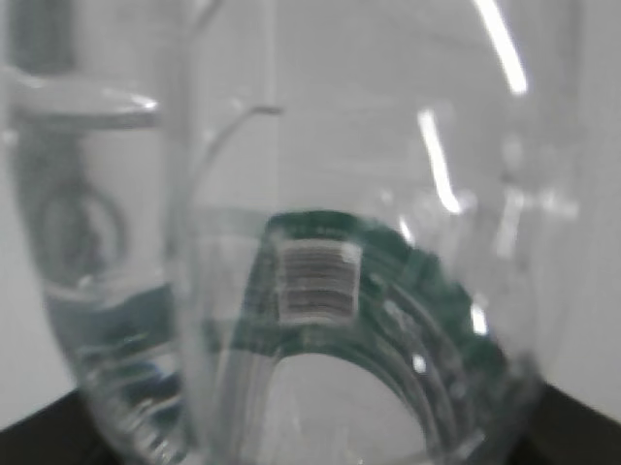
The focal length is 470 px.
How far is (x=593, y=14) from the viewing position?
0.251m

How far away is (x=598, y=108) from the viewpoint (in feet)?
0.824

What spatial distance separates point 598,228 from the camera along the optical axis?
0.245m

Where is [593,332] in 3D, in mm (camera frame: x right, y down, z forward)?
(142, 60, 242)

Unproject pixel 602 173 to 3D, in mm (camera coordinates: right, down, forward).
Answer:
(148, -21, 247)

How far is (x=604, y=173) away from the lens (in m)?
0.246

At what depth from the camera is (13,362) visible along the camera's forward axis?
1.053 ft

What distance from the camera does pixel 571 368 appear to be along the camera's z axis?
0.244 metres

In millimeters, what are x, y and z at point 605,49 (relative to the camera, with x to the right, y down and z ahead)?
(153, -86, 250)

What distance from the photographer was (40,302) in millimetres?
341

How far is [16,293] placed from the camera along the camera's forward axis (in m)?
0.324

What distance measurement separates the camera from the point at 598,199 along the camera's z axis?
24.6 centimetres
